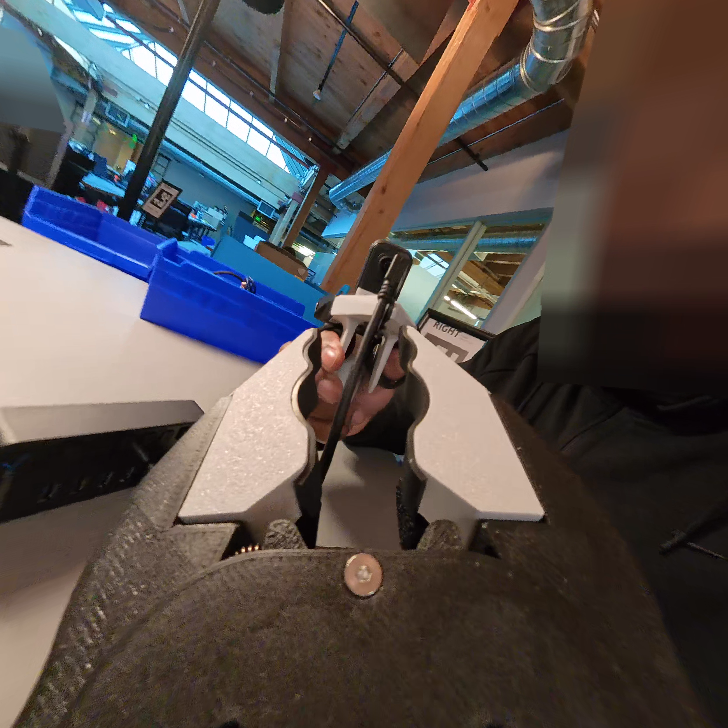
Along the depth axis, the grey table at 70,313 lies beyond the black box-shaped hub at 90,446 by 192 millimetres.
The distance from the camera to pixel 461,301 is 4419 millimetres.
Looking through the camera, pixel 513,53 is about 2324 millimetres away.
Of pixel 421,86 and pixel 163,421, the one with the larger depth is pixel 421,86.
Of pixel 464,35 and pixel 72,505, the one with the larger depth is pixel 464,35.
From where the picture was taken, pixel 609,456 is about 289 millimetres away.
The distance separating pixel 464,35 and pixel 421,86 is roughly 2011 millimetres.
